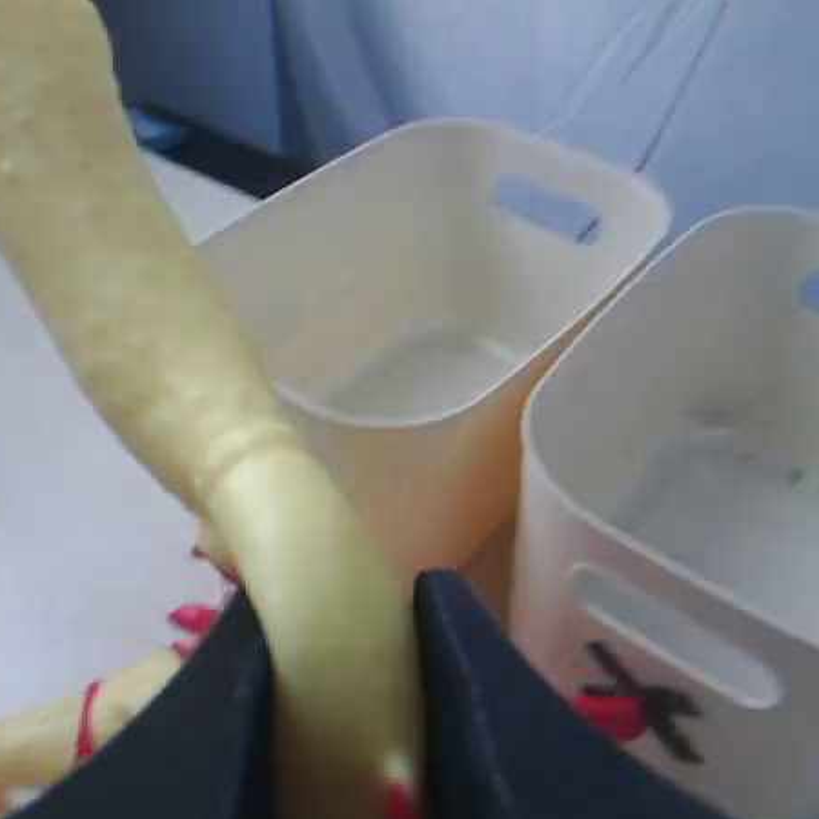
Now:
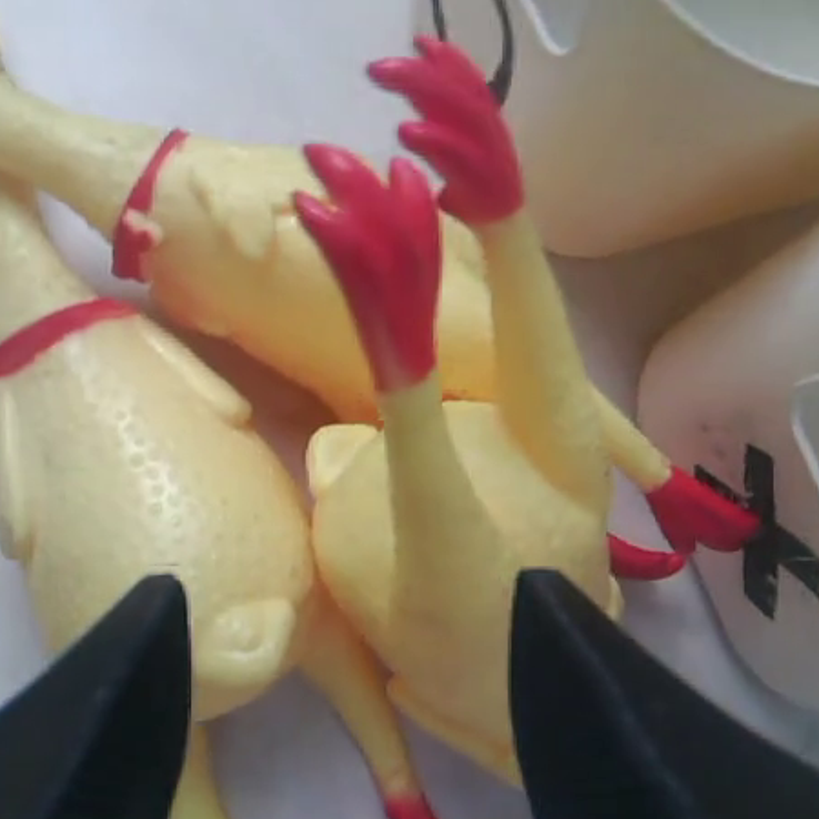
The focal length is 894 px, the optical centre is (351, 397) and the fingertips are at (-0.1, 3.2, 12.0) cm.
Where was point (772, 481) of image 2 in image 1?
[615, 661]
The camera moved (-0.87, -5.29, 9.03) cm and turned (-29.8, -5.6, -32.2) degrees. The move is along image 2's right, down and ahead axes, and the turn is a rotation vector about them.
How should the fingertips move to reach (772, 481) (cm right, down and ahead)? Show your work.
Same point in image 1: (615, 661)
Lens distortion: small
With the camera's turn undone = (615, 661) rotated by (29.8, 5.6, 32.2) degrees = (642, 333)
Parallax in y = 333 - 481 = -148 px
Pixels from centre = 333 - 397 = -64 px
Depth = (focal length · move down - pixels from centre · move ahead) / parallax = (894 · (-5.29) - (-64) · 9.03) / (-148) = (-4729.26 - (-577.92)) / (-148) = -4151.34 / (-148) = 28.0 cm
Right of the camera ≈ 13.0 cm
Down from the camera ≈ 2.6 cm
From the fingertips = (right, down, depth) - fingertips = (13.0, 2.6, 28.0) - (-0.1, 3.2, 12.0) = (13.1, -0.6, 16.0) cm
If I closed now, would that point be between the fingertips? no
